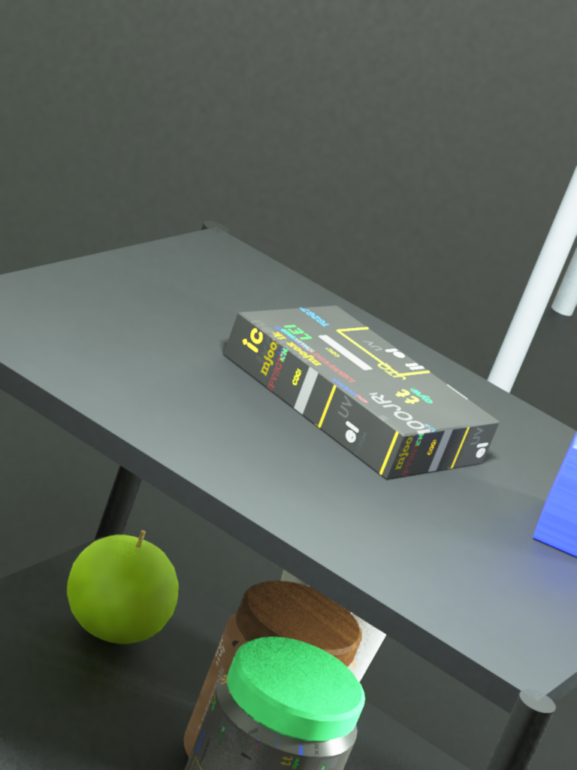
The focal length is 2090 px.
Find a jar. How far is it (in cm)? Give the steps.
Location: (280, 710)
Edges: (209, 703), (363, 703)
Apparent size = 363 - 209 = 154 px
Actual size ≈ 7.1 cm
Depth = focal length * actual size / apparent size = 2090 * 7.1 / 154 = 96.4 cm
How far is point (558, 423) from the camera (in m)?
1.110
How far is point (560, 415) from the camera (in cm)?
233.3
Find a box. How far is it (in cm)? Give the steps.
Location: (361, 390)
Edges: (248, 312), (464, 466)
Apparent size = sqrt((464 - 248)^2 + (466 - 312)^2) = 265 px
Actual size ≈ 13.1 cm
Depth = focal length * actual size / apparent size = 2090 * 13.1 / 265 = 103.3 cm
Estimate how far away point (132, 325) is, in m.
1.037
